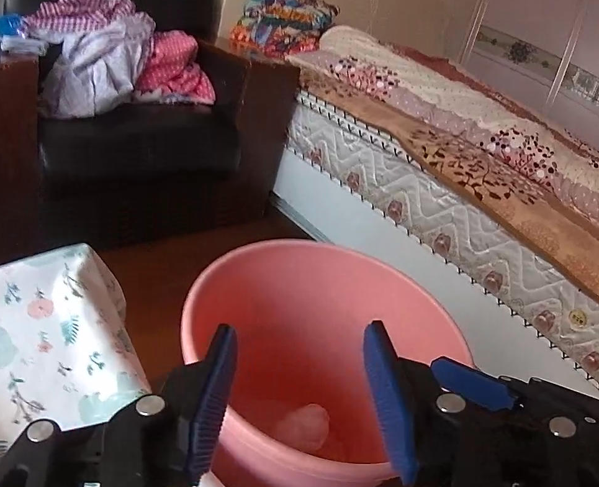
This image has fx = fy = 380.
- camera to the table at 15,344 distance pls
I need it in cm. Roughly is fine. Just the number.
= 22
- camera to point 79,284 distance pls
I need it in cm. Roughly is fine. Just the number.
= 27
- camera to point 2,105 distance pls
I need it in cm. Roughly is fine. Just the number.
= 58
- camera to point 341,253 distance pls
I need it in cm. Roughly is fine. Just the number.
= 36
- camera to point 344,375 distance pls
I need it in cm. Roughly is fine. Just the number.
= 41
